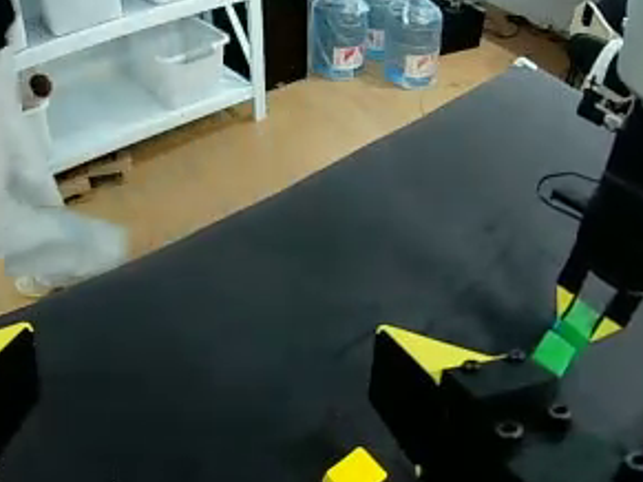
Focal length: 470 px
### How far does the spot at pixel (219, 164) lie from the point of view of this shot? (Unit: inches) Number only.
63.1

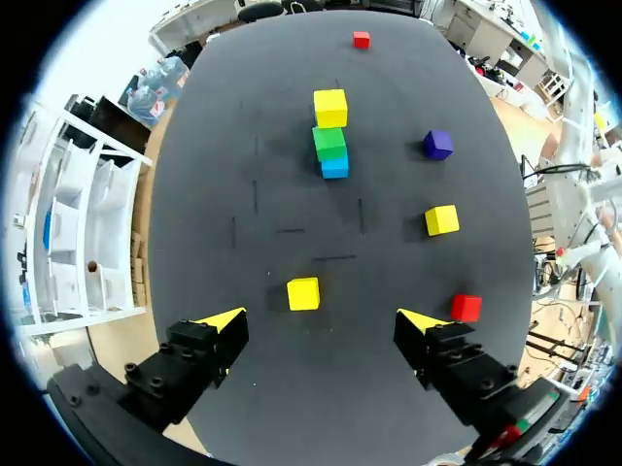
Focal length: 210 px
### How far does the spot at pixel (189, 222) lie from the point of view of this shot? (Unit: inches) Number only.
10.1

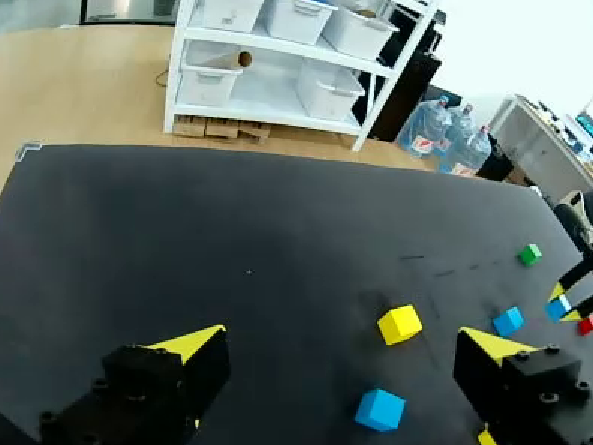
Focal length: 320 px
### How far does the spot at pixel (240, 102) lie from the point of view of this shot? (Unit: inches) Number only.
60.0

